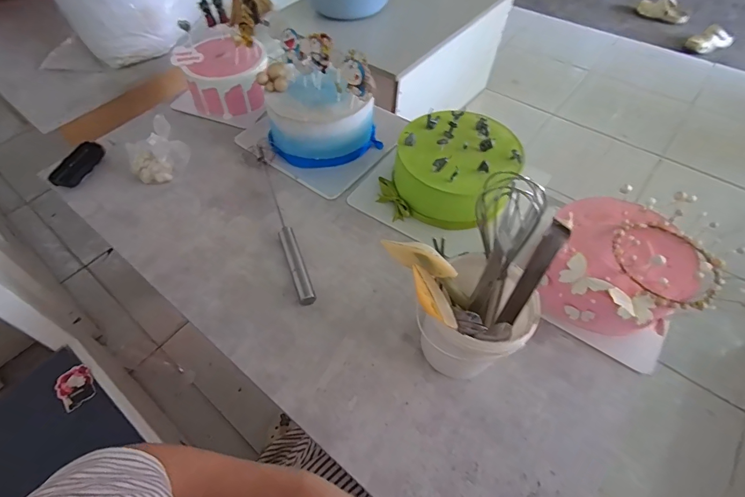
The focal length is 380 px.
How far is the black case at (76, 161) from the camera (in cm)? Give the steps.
Endpoints: (56, 186), (99, 143)
Real size ≈ 11.5 cm
Apparent size = sqrt((99 - 56)^2 + (186 - 143)^2) = 61 px
Depth = focal length * real size / apparent size = 380 * 11.5 / 61 = 71.6 cm
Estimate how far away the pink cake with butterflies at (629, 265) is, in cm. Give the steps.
Endpoints: (539, 285), (719, 284)
Real size ≈ 23.8 cm
Apparent size = sqrt((719 - 539)^2 + (285 - 284)^2) = 180 px
Depth = focal length * real size / apparent size = 380 * 23.8 / 180 = 50.2 cm
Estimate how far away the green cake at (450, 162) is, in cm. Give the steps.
Endpoints: (392, 168), (523, 168)
Real size ≈ 21.4 cm
Apparent size = 523 - 392 = 131 px
Depth = focal length * real size / apparent size = 380 * 21.4 / 131 = 62.1 cm
